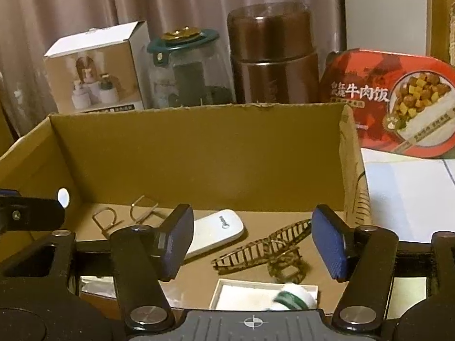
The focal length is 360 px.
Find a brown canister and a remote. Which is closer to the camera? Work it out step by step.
Brown canister: pixel (273, 54), depth ≈ 42.0 cm
Remote: pixel (220, 228), depth ≈ 35.2 cm
Comparison: 35.2 < 42.0
Closer to the camera: remote
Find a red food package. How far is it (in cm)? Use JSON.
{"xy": [411, 103], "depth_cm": 42.2}
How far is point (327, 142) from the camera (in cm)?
32.9
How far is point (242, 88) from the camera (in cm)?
46.3
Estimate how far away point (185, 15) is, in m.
1.366
